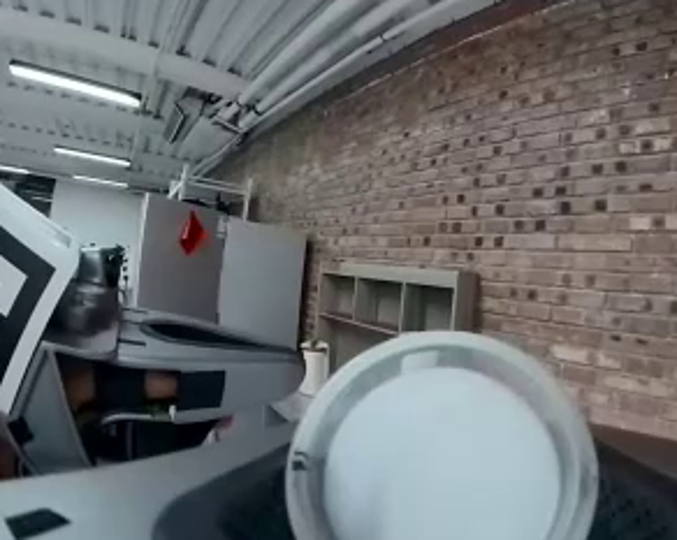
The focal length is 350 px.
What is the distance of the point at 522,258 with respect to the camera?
3.439ft

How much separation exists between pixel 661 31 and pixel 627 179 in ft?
1.701

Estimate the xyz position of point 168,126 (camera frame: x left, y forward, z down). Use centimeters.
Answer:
(204.7, 396.8, -161.3)

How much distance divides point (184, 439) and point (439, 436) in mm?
172

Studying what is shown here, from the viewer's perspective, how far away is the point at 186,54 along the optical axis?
109.37 inches

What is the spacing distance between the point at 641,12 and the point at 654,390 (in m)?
1.203

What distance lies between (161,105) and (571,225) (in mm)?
4474

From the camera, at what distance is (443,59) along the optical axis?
1432mm

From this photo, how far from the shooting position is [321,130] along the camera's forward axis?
2363 millimetres

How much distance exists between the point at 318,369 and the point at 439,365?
151.1cm

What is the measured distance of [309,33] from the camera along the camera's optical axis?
1689mm

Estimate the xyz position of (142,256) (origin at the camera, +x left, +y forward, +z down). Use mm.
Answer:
(826, 1478, -52)

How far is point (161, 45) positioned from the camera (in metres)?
2.549

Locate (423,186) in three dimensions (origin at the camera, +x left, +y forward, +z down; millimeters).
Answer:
(-359, 1479, -368)

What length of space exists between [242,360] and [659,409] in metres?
1.047

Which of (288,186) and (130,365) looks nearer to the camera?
(130,365)

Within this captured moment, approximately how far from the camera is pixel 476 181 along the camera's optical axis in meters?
1.235

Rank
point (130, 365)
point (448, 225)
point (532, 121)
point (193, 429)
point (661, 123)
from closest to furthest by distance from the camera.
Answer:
1. point (130, 365)
2. point (193, 429)
3. point (661, 123)
4. point (532, 121)
5. point (448, 225)

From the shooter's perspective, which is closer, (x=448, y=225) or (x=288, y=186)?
(x=448, y=225)

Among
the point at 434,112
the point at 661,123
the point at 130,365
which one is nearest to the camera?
the point at 130,365

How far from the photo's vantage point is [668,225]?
2.155ft

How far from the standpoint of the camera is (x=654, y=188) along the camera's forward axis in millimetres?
689

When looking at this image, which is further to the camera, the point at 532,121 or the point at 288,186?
the point at 288,186
